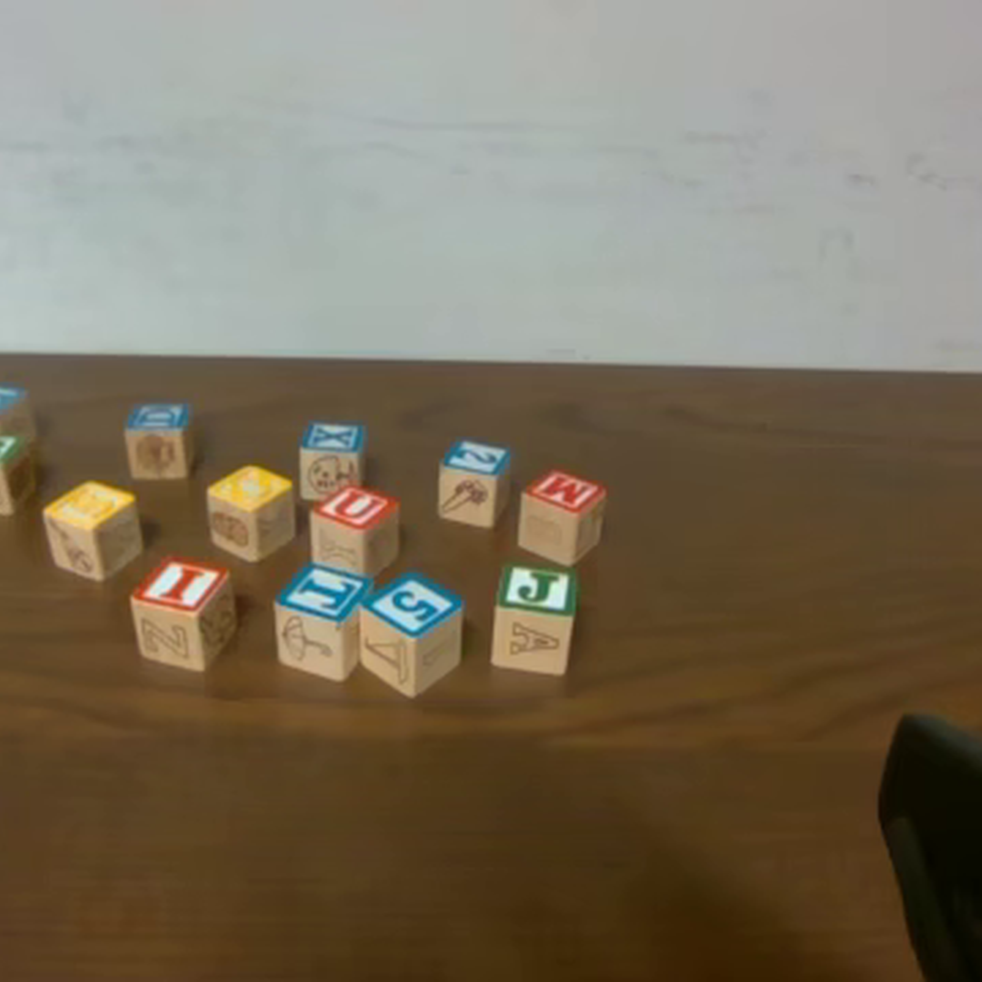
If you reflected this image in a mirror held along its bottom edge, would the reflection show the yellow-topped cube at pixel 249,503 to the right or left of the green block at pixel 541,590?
Left
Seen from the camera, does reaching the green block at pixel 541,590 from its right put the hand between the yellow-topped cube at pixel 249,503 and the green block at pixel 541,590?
No
